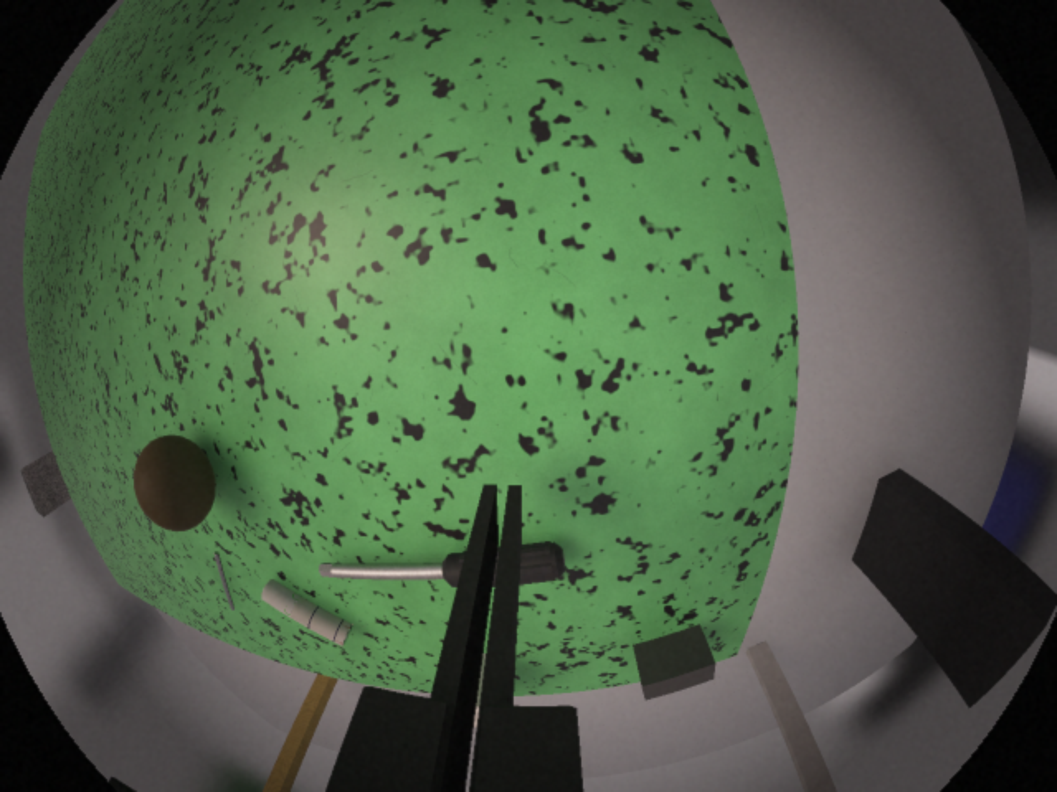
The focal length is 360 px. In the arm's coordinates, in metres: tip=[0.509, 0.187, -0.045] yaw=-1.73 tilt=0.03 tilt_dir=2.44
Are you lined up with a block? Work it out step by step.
Block: pixel (674, 662)
Going straight down, the gripper lands at: (509, 474)
Error right in the image ≈ 0.096 m
Error up in the image ≈ -0.124 m
Image right, in the arm's axes = (cos(yaw), sin(yaw)) = (cos(-1.73), sin(-1.73)) = (-0.159, -0.987)
Image up, in the arm's axes = (-sin(yaw), cos(yaw)) = (0.987, -0.159)
Move = error right * image right + error up * image up = 0.096 * (-0.159, -0.987) + (-0.124) * (0.987, -0.159) = (-0.138, -0.075) m
Goal = tip + move = (0.509, 0.187) + (-0.138, -0.075) = (0.371, 0.112) m
Distance to move = sqrt((-0.138)^2 + (-0.075)^2) = 0.157 m
Lined up (within 0.02 m)? 0.157 >= 0.02, so no
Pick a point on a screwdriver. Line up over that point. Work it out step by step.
Screwdriver: pixel (534, 566)
Going straight down, the gripper lands at: (509, 474)
Error right in the image ≈ 0.011 m
Error up in the image ≈ -0.038 m
Image right, in the arm's axes = (cos(yaw), sin(yaw)) = (cos(-1.73), sin(-1.73)) = (-0.159, -0.987)
Image up, in the arm's axes = (-sin(yaw), cos(yaw)) = (0.987, -0.159)
Move = error right * image right + error up * image up = 0.011 * (-0.159, -0.987) + (-0.038) * (0.987, -0.159) = (-0.039, -0.005) m
Goal = tip + move = (0.509, 0.187) + (-0.039, -0.005) = (0.470, 0.182) m
Distance to move = sqrt((-0.039)^2 + (-0.005)^2) = 0.039 m
Lined up already (within 0.02 m)? 0.039 >= 0.02, so no
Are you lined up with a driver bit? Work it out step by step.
Driver bit: pixel (223, 579)
Going straight down, the gripper lands at: (509, 474)
Error right in the image ≈ -0.241 m
Error up in the image ≈ -0.125 m
Image right, in the arm's axes = (cos(yaw), sin(yaw)) = (cos(-1.73), sin(-1.73)) = (-0.159, -0.987)
Image up, in the arm's axes = (-sin(yaw), cos(yaw)) = (0.987, -0.159)
Move = error right * image right + error up * image up = -0.241 * (-0.159, -0.987) + (-0.125) * (0.987, -0.159) = (-0.085, 0.258) m
Goal = tip + move = (0.509, 0.187) + (-0.085, 0.258) = (0.424, 0.445) m
Distance to move = sqrt((-0.085)^2 + 0.258^2) = 0.272 m
Lined up (within 0.02 m)? 0.272 >= 0.02, so no
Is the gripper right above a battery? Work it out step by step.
Battery: pixel (306, 612)
Going straight down, the gripper lands at: (509, 474)
Error right in the image ≈ -0.137 m
Error up in the image ≈ -0.111 m
Image right, in the arm's axes = (cos(yaw), sin(yaw)) = (cos(-1.73), sin(-1.73)) = (-0.159, -0.987)
Image up, in the arm's axes = (-sin(yaw), cos(yaw)) = (0.987, -0.159)
Move = error right * image right + error up * image up = -0.137 * (-0.159, -0.987) + (-0.111) * (0.987, -0.159) = (-0.088, 0.153) m
Goal = tip + move = (0.509, 0.187) + (-0.088, 0.153) = (0.421, 0.340) m
Distance to move = sqrt((-0.088)^2 + 0.153^2) = 0.177 m
Lined up (within 0.02 m)? 0.177 >= 0.02, so no
